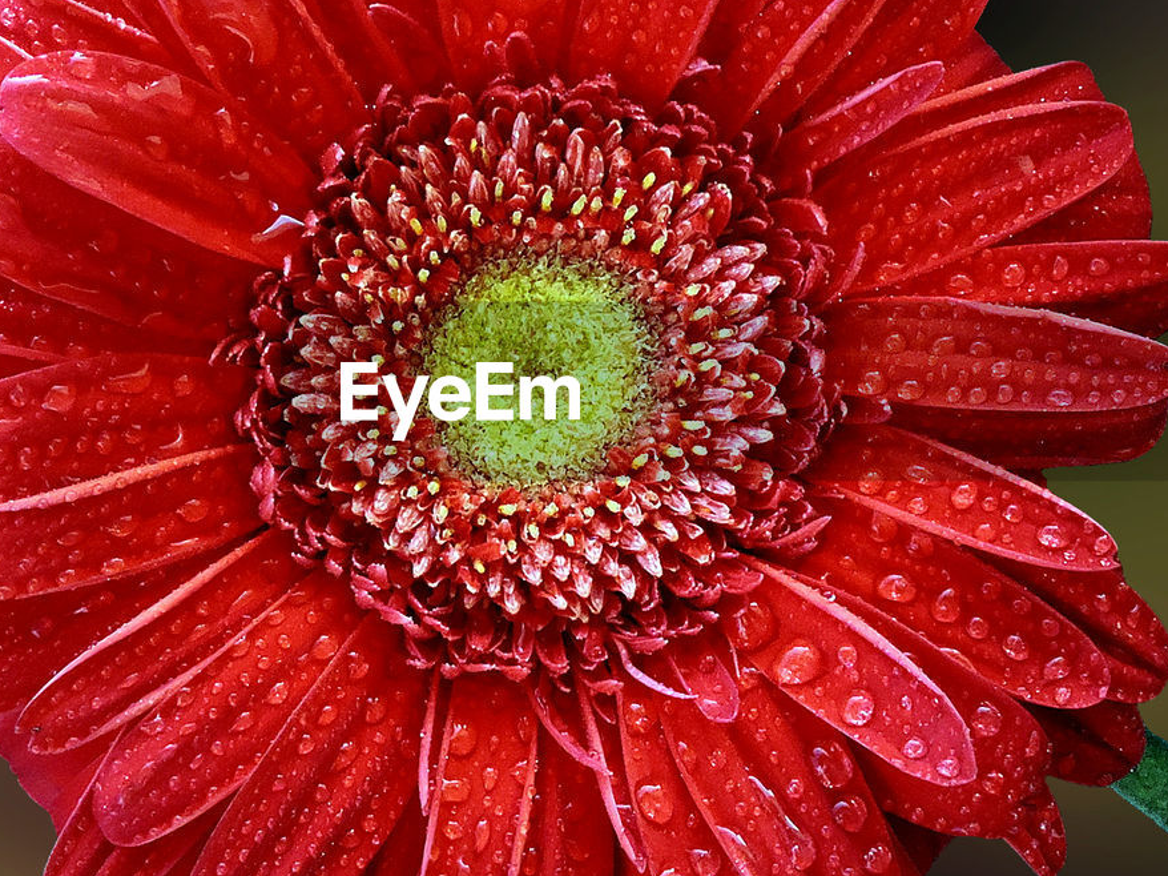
As the crow flies, the flower center disc at pixel (550, 349) to the textured flower core at pixel (542, 301) is 0.4 centimeters.
The breadth of the flower center disc is about 1.7 centimeters.
To fit around the textured flower core at pixel (542, 301), the fingers should spread 4.2 centimeters.
